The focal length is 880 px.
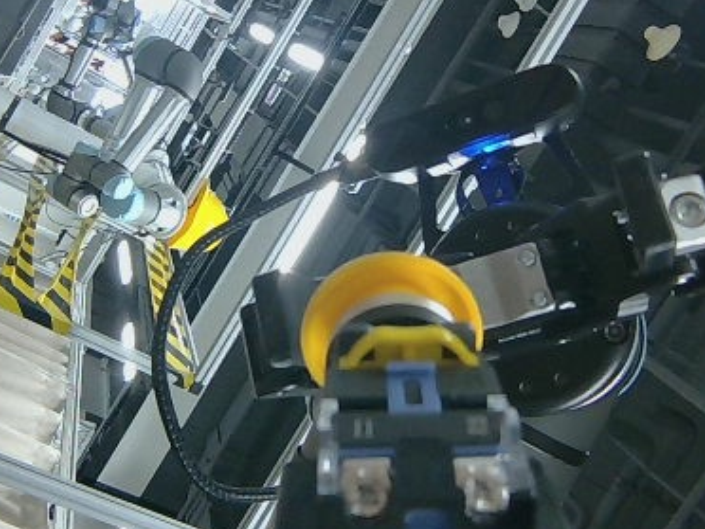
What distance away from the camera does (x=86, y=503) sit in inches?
52.89

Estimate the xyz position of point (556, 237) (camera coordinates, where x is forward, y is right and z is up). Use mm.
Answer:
(241, 56, 7)

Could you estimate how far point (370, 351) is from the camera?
17.5 centimetres

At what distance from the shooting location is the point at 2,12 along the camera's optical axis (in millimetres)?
1899

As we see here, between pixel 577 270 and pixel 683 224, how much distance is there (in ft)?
0.111

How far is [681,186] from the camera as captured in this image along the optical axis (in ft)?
0.702

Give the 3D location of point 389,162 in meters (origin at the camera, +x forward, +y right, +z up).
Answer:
(0.333, 0.014, 0.039)

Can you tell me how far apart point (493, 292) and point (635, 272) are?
0.039 metres

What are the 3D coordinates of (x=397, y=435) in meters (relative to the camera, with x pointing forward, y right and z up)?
(0.149, 0.007, -0.028)

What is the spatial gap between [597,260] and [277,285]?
0.086 meters

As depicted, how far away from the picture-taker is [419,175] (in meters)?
0.330

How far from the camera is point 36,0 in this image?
1.904 metres

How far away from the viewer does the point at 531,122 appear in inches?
12.25

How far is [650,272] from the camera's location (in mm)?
220

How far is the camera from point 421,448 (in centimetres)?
14.8
